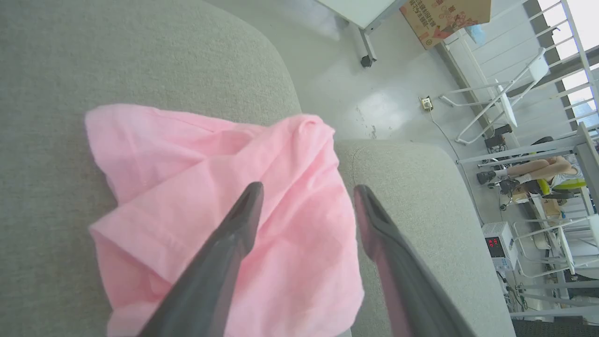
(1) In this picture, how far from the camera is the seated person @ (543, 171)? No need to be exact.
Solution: approximately 214 centimetres
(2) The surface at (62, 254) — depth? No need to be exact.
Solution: approximately 12 centimetres
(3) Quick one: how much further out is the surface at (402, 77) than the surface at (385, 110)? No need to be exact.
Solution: approximately 29 centimetres
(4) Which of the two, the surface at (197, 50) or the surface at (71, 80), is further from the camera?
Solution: the surface at (197, 50)
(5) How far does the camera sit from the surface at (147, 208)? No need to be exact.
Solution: approximately 13 centimetres
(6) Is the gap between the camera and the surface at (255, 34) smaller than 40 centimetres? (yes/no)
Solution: yes
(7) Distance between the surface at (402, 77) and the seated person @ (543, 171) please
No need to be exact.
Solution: approximately 188 centimetres
